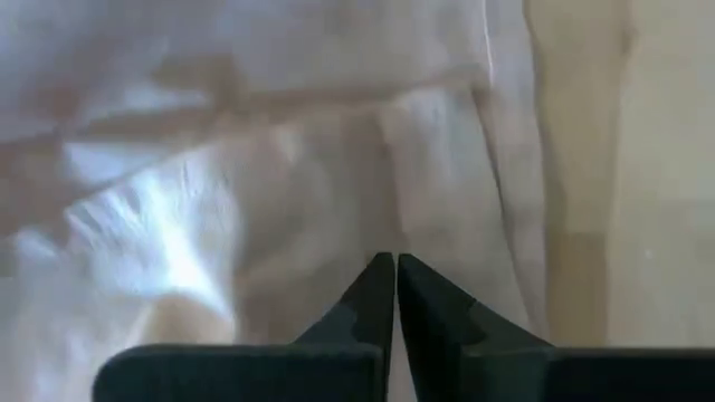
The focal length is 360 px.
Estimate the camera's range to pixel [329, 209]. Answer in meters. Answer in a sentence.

Pixel [329, 209] sits about 0.115m away.

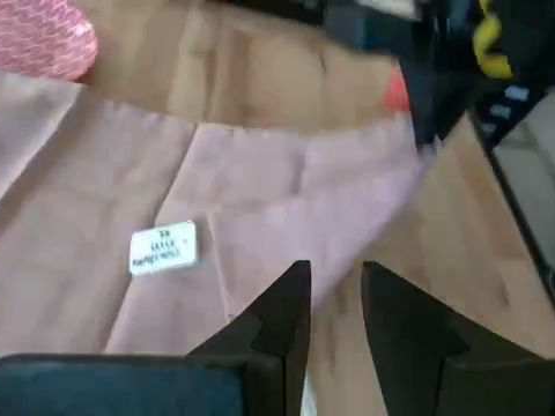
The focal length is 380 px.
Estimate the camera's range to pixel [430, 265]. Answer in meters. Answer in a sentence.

Pixel [430, 265] sits about 0.345m away.

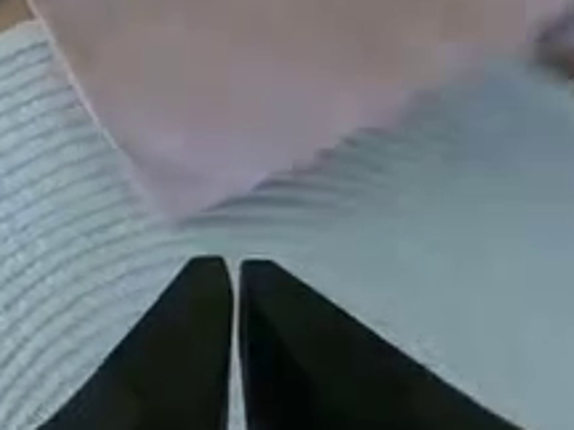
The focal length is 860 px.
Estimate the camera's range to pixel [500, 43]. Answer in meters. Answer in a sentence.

Pixel [500, 43] sits about 0.272m away.

